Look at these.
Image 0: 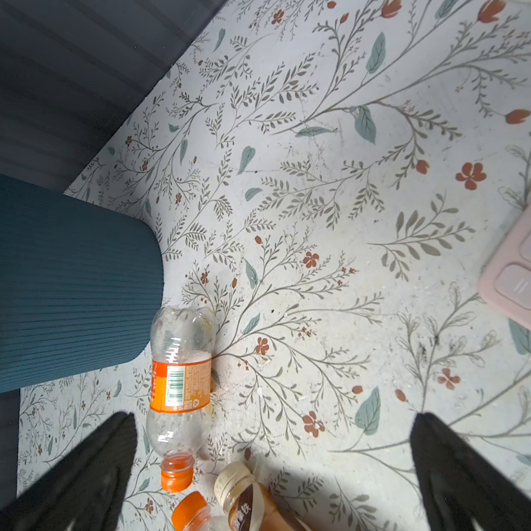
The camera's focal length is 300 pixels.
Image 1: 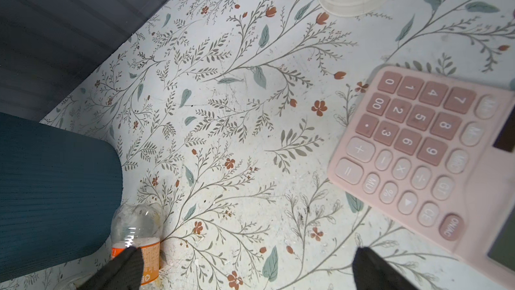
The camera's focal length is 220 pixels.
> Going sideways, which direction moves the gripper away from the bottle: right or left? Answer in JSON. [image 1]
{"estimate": "right"}
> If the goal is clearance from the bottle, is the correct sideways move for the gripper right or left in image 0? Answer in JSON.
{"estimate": "right"}
